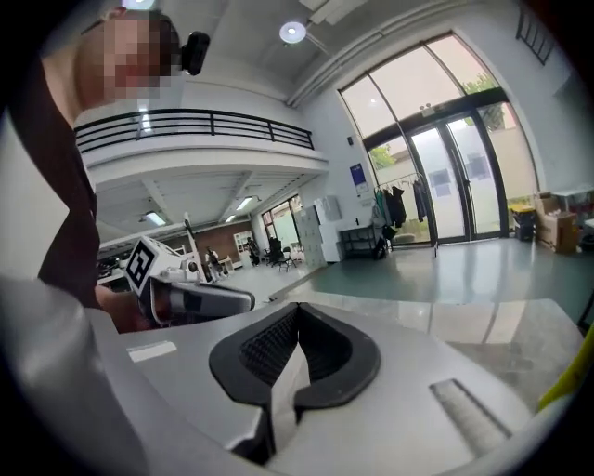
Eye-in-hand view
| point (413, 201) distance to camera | 93 in |
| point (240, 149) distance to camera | 81 in |
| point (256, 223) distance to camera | 225 in |
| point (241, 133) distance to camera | 90 in |
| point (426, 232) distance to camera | 91 in |
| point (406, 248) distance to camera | 105 in |
